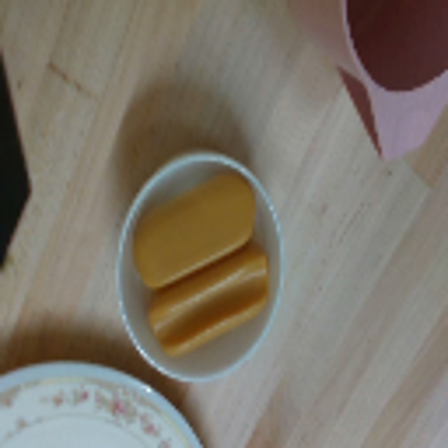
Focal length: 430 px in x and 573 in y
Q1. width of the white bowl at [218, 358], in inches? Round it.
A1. around 4 inches

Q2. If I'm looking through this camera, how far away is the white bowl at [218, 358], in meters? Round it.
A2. around 0.29 meters

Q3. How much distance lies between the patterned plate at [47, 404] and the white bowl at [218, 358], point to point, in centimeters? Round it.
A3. around 14 centimeters

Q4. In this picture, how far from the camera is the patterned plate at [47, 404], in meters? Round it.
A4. around 0.33 meters

